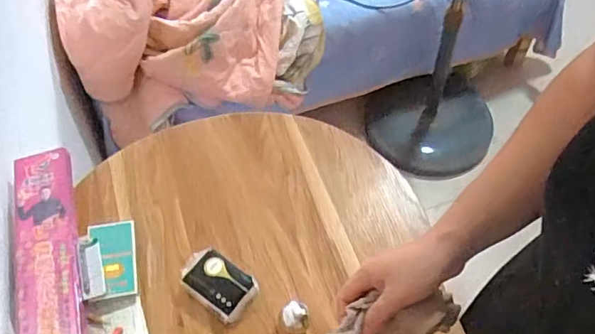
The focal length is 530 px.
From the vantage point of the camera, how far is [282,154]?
746 millimetres

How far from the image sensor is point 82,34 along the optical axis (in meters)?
1.04

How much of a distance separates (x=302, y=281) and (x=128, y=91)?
718 mm

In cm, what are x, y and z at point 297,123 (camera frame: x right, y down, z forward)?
(0.1, -6.2, 75.4)

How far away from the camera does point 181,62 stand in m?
1.12

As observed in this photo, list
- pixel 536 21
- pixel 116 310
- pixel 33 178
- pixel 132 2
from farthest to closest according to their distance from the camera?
1. pixel 536 21
2. pixel 132 2
3. pixel 33 178
4. pixel 116 310

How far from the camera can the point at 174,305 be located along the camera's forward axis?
2.087 feet

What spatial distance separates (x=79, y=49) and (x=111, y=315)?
646mm

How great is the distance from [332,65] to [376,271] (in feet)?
3.31

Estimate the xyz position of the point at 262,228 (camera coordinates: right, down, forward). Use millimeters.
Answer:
(-45, 80, 693)

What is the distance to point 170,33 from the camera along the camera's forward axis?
1104 millimetres

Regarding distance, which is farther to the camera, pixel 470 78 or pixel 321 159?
pixel 470 78

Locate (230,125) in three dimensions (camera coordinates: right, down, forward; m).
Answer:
(-0.096, -0.060, 0.765)

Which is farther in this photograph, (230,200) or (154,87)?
(154,87)

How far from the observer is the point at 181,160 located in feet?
2.44

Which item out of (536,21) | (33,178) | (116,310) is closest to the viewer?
(116,310)

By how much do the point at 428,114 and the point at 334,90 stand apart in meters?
0.33

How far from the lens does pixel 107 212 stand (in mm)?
704

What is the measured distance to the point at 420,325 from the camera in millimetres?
487

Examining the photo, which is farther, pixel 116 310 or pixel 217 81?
pixel 217 81

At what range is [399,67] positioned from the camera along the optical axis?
1.52 metres

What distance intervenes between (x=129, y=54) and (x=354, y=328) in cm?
82.5

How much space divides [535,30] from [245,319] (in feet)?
4.59
